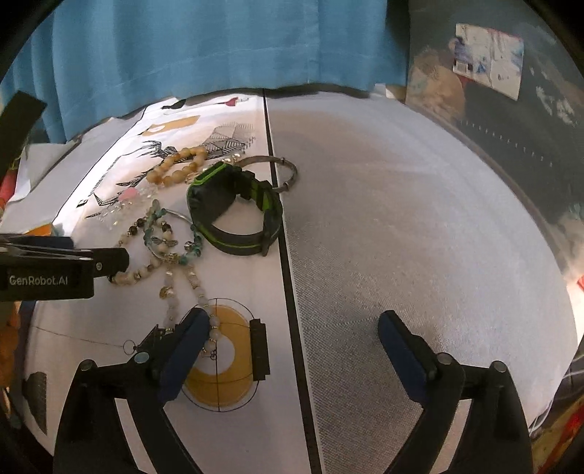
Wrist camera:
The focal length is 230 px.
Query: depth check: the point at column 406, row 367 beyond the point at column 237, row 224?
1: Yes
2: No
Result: 2
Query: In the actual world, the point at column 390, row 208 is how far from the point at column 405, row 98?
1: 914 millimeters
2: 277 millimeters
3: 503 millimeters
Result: 3
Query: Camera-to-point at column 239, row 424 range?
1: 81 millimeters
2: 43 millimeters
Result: 1
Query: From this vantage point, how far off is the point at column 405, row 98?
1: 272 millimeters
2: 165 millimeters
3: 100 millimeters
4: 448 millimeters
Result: 4
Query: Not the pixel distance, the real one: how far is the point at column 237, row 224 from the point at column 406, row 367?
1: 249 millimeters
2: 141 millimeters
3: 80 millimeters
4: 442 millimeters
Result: 2
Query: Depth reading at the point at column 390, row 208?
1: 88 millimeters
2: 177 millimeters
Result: 2
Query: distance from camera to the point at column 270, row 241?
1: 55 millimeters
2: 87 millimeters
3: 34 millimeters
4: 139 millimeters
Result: 4
